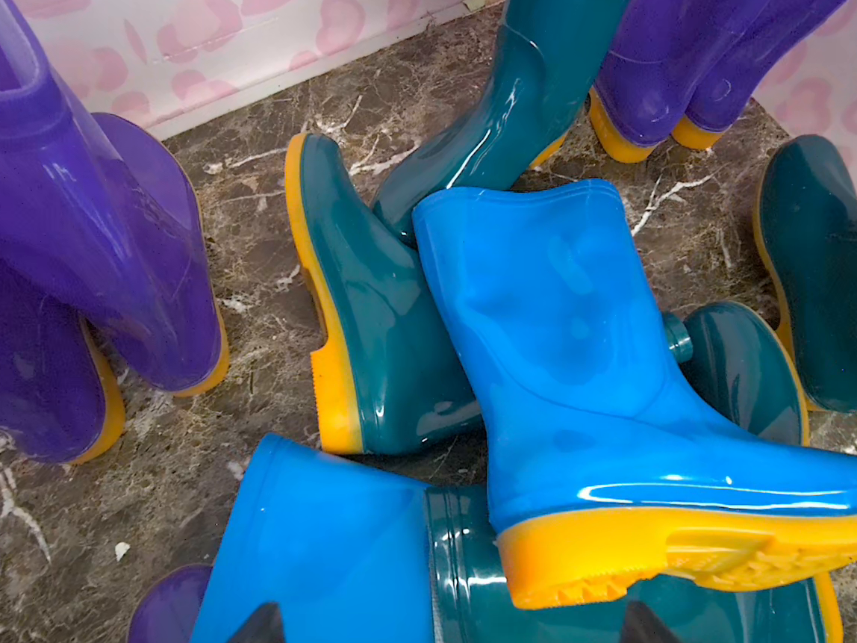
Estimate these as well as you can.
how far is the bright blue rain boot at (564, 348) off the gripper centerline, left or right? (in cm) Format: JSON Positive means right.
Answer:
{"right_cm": 6.6}
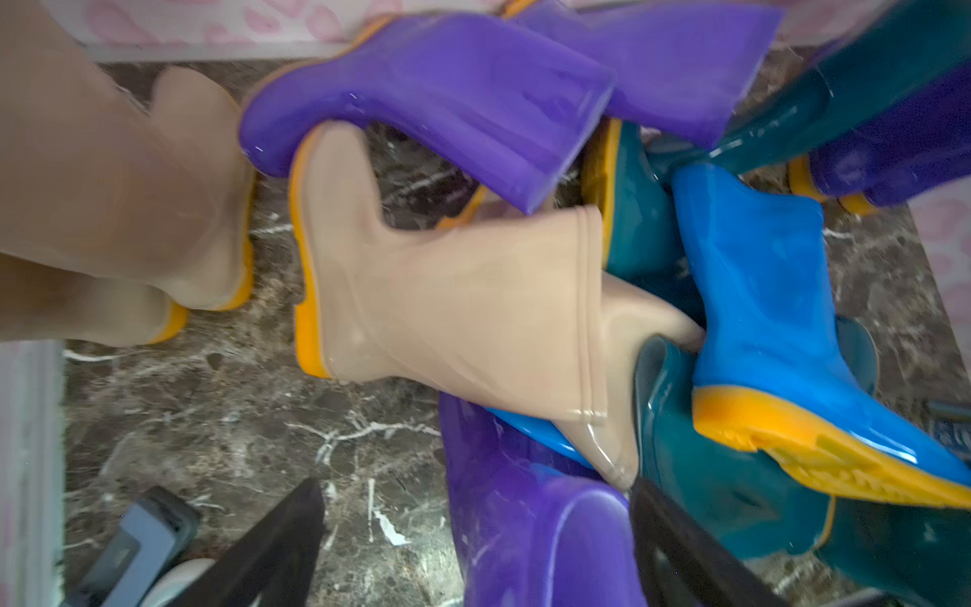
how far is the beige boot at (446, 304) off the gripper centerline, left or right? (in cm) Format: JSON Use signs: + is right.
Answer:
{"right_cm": -2.3}
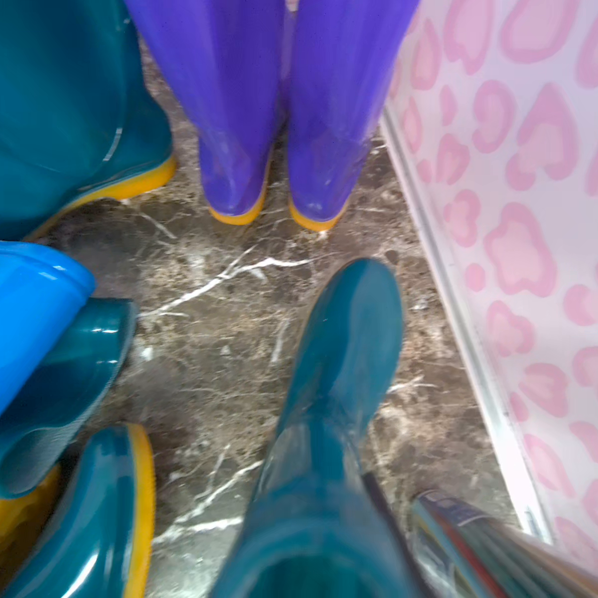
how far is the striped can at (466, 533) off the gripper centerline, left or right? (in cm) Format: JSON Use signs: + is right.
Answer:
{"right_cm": 10.3}
